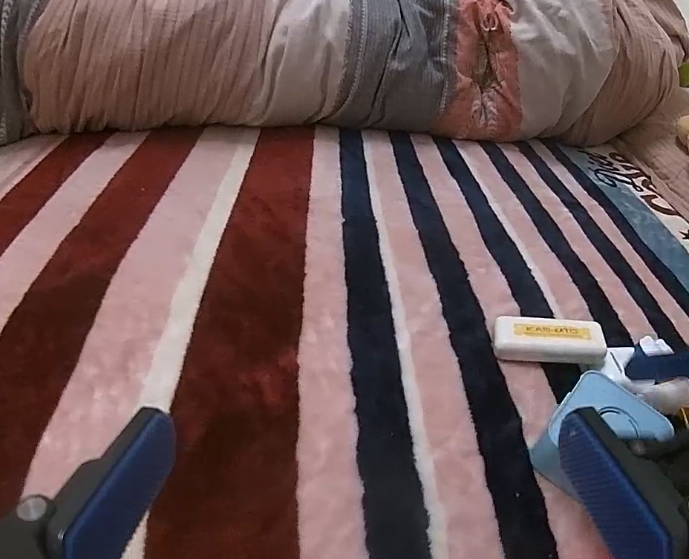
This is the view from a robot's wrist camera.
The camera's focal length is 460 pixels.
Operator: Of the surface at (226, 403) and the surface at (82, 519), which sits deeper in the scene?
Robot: surface at (226, 403)
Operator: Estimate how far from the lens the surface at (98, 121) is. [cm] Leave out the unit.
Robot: 52.1
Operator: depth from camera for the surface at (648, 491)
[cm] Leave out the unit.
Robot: 6.7
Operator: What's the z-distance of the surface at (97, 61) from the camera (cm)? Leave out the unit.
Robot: 44.7
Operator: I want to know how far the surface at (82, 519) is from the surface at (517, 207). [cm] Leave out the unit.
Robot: 51.5
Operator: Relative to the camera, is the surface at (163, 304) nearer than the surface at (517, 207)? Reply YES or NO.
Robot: YES
